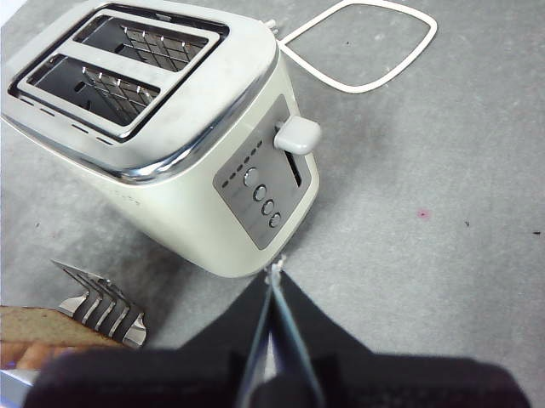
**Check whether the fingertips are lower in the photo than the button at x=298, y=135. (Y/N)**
Y.

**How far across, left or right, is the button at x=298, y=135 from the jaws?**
1.4 cm to the right or so.

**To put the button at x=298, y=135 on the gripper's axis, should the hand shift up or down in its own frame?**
For pointing at the button at x=298, y=135, the required vertical shift in the gripper frame is up.

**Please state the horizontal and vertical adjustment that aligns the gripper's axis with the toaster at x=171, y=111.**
You'd move 6.7 cm to the left and 3.9 cm up.

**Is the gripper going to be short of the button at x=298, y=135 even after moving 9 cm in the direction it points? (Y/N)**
Y

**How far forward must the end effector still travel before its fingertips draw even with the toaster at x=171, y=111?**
Approximately 12.9 cm.

